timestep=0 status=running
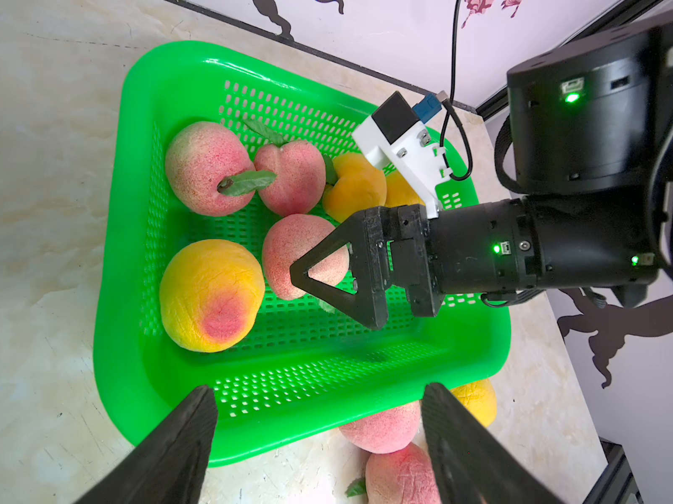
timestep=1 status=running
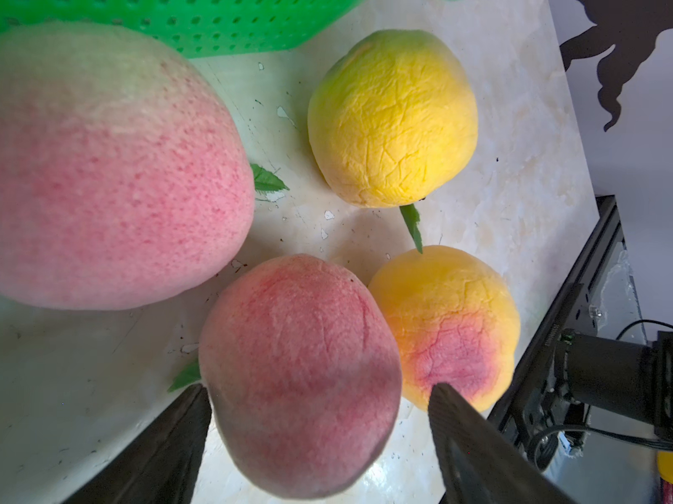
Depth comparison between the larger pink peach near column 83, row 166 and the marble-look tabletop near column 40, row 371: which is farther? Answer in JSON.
{"result": "marble-look tabletop"}
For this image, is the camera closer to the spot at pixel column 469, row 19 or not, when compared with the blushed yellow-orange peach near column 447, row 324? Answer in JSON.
{"result": false}
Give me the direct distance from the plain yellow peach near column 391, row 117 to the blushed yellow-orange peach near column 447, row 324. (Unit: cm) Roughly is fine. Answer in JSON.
{"result_cm": 8}
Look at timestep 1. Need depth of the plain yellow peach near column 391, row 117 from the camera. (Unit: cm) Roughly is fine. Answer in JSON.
{"result_cm": 11}
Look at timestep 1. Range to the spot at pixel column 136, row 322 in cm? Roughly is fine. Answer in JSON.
{"result_cm": 11}
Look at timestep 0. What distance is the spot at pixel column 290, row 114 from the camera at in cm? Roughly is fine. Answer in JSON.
{"result_cm": 26}
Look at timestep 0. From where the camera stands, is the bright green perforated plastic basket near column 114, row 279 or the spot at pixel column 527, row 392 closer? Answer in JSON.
{"result": "bright green perforated plastic basket near column 114, row 279"}
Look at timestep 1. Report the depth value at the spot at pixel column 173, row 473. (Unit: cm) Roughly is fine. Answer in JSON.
{"result_cm": 8}
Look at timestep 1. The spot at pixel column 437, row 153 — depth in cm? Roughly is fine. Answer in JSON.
{"result_cm": 11}
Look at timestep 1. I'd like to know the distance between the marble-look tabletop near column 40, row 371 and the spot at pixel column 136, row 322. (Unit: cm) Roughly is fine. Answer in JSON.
{"result_cm": 3}
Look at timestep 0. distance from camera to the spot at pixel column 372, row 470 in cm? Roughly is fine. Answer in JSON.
{"result_cm": 27}
